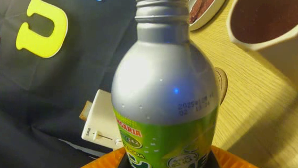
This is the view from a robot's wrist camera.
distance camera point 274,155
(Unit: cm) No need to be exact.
15 centimetres

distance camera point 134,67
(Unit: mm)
86 millimetres

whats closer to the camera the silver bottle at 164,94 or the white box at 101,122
The silver bottle

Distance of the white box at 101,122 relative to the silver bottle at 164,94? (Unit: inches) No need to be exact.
18 inches

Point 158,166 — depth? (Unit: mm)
101 millimetres

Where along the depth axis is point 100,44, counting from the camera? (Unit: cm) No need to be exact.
76 centimetres

